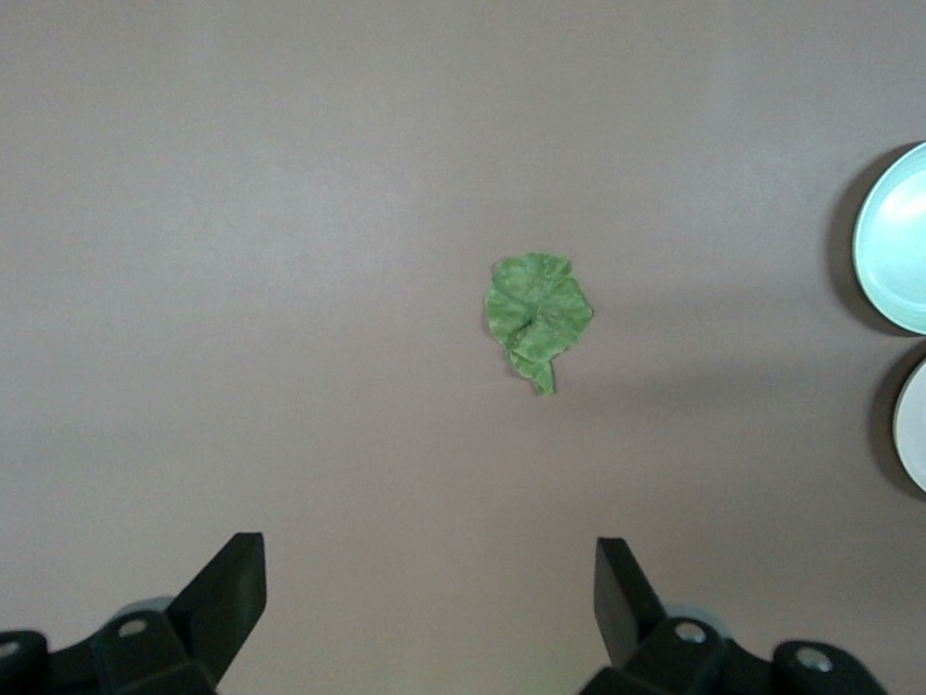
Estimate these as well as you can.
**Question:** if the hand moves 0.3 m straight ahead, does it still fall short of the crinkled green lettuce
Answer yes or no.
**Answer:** yes

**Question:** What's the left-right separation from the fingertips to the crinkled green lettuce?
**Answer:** I'd say 0.084 m right.

